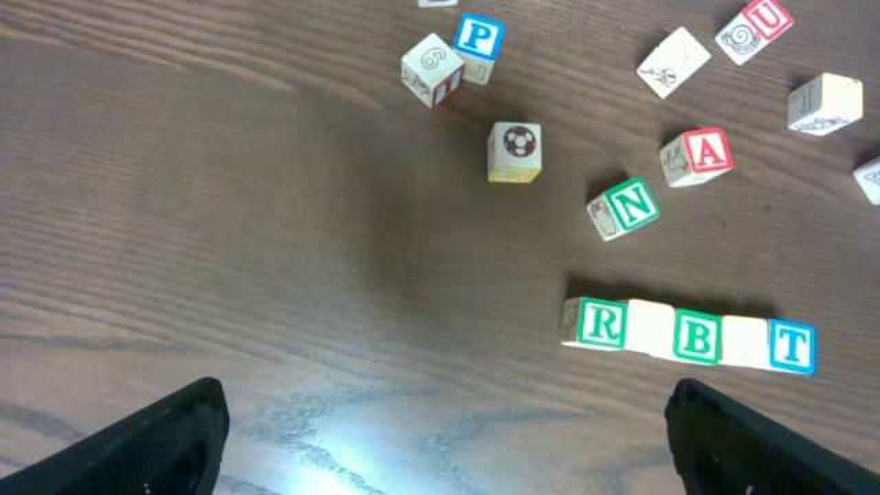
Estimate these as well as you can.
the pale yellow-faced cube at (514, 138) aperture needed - 3.3cm
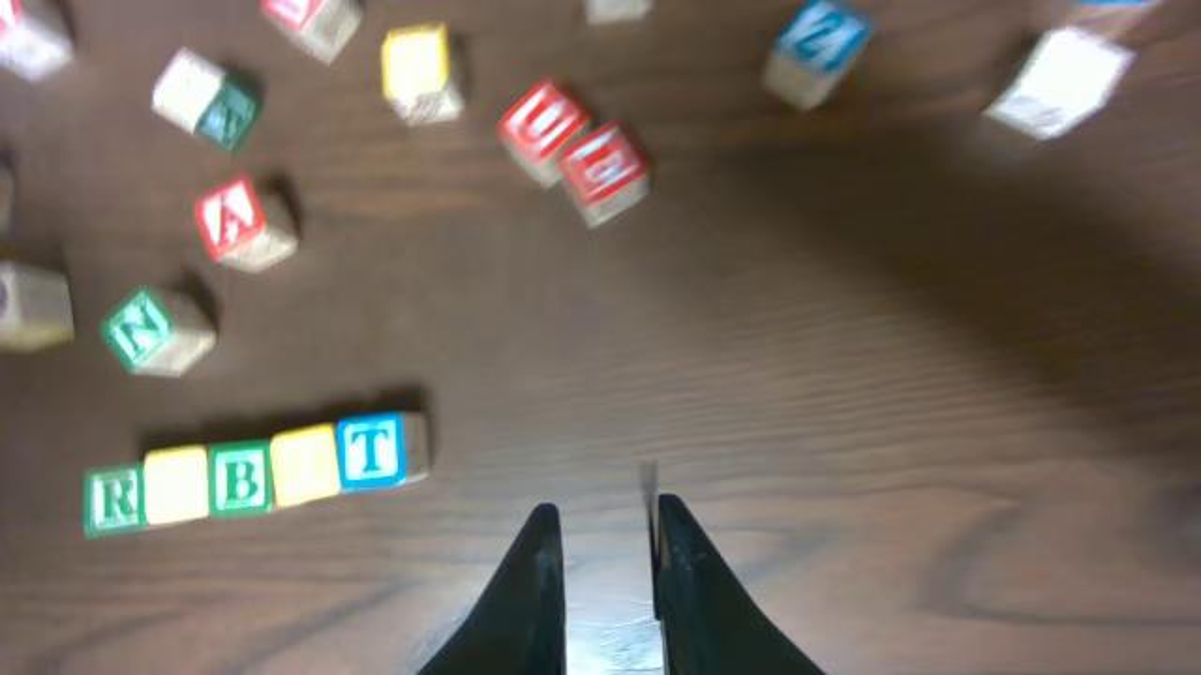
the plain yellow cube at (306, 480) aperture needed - 3.0cm
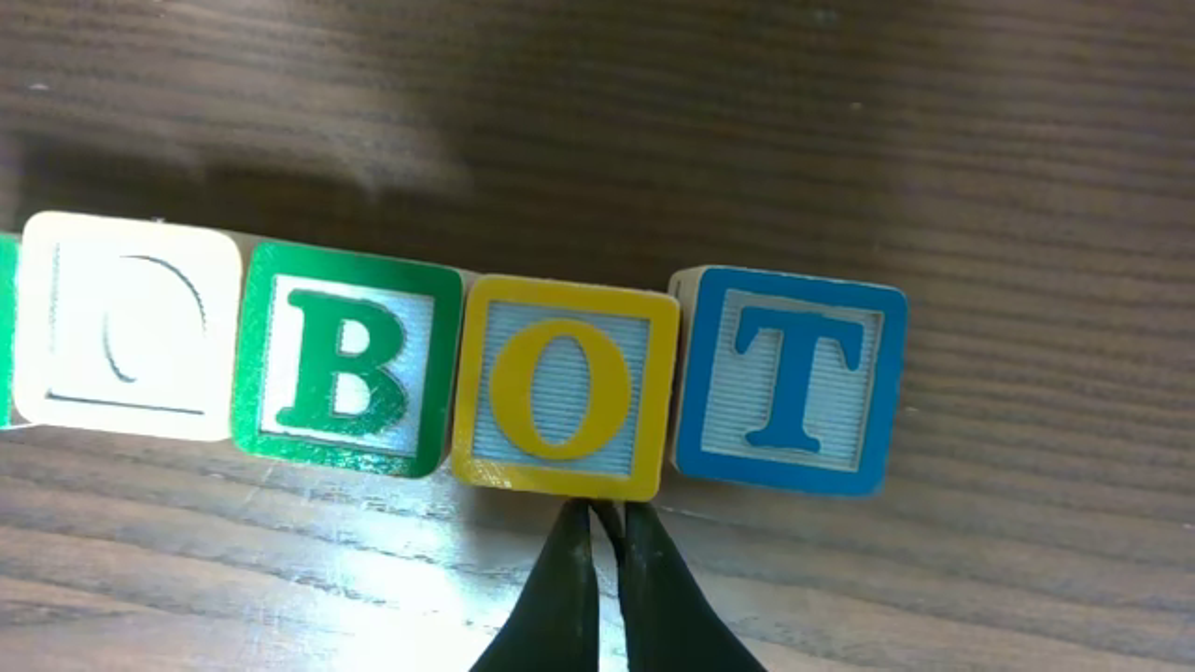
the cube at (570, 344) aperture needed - 3.0cm
